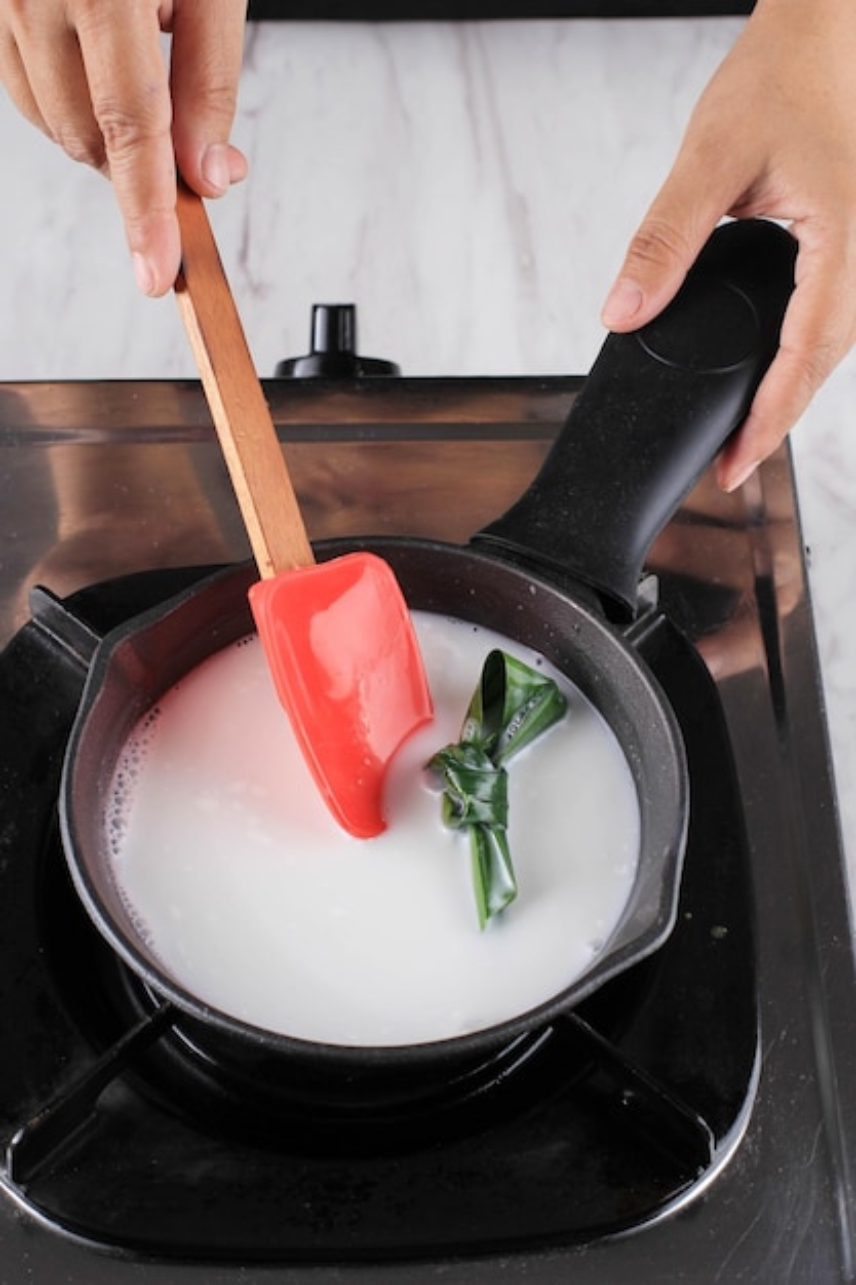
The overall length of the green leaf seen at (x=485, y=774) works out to 83 millimetres.
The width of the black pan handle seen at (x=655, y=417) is 47 millimetres.
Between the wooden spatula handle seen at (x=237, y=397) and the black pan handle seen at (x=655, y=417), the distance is 133 millimetres.
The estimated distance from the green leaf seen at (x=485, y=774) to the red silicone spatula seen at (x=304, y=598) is 77 millimetres.
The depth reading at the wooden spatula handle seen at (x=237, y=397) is 733 millimetres.
